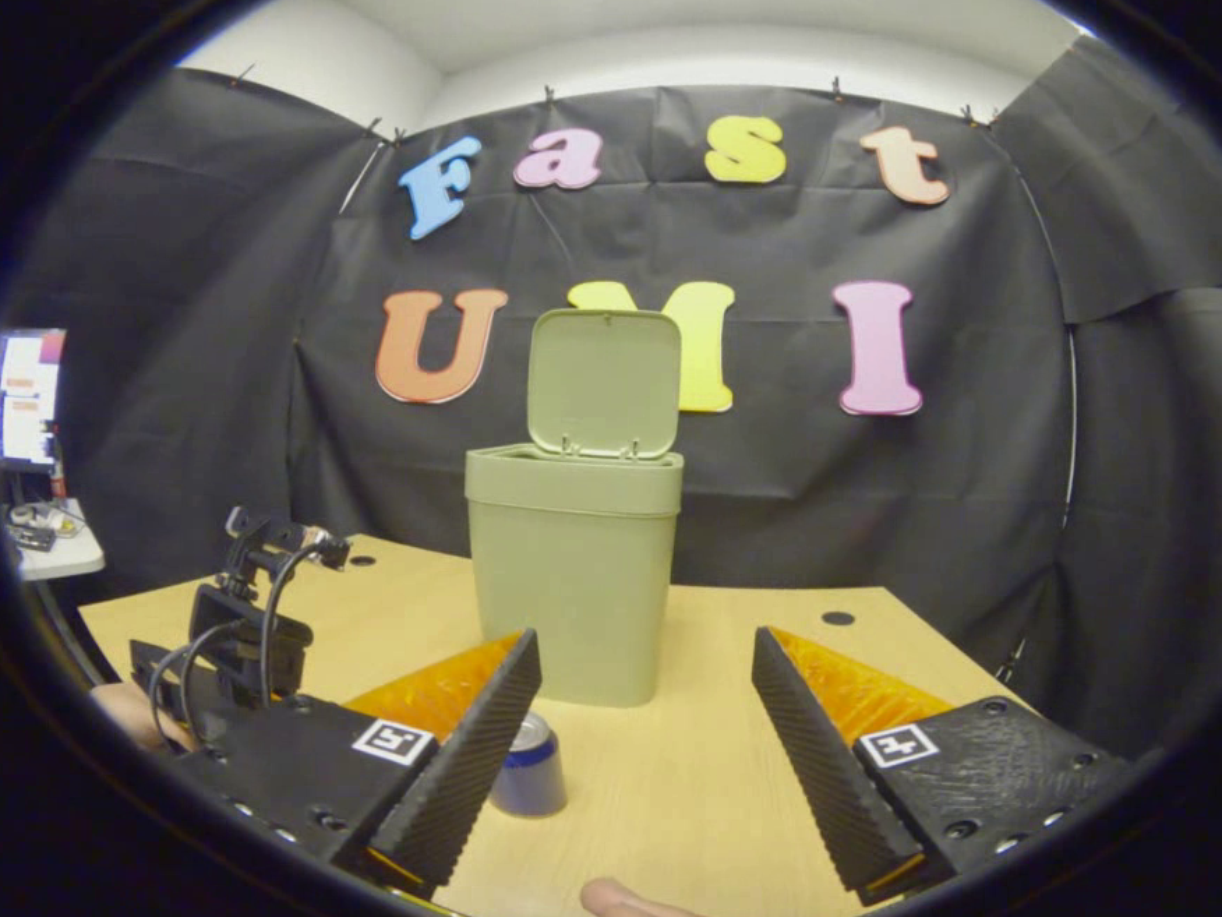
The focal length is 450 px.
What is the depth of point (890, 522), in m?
0.772
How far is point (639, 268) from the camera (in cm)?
89.8
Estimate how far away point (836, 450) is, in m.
0.791
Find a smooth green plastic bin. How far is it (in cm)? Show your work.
Position in the image: (572, 493)
Opposite edges: (469, 503), (678, 510)
Size in pixels = sqrt((678 - 469)**2 + (510 - 503)**2) = 209 px
Physical size ~ 18.3 cm
Distance = focal length * physical size / size in pixels = 450 * 18.3 / 209 = 39.4 cm
